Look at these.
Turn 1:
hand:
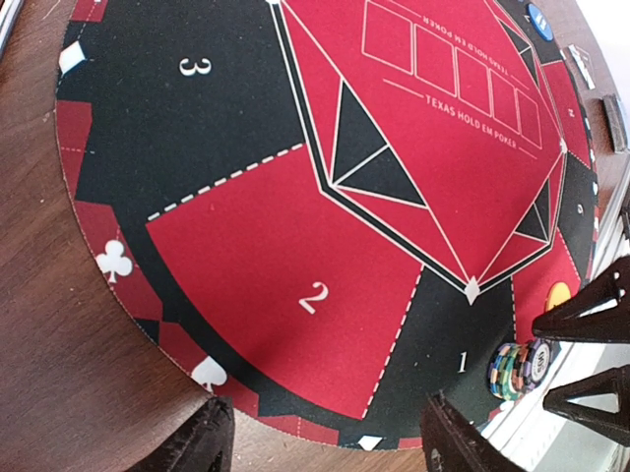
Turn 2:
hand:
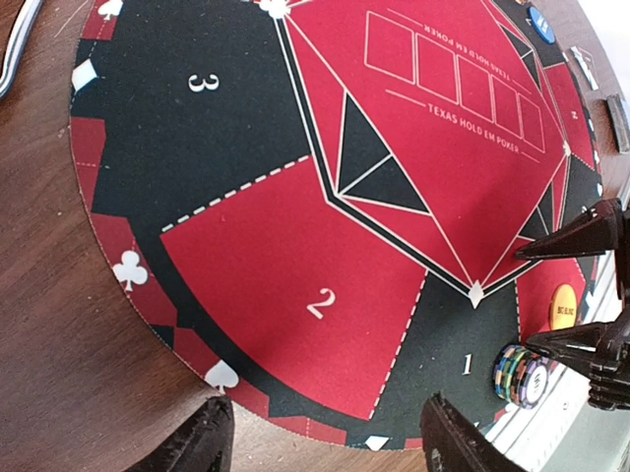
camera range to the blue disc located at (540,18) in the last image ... 26.6 cm.
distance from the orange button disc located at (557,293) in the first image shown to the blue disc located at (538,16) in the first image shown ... 31.1 cm.
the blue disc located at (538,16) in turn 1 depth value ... 26.4 cm.
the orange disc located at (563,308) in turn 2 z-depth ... 23.4 cm.
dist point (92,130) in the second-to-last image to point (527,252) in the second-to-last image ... 27.5 cm.
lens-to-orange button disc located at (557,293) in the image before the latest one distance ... 23.7 cm.
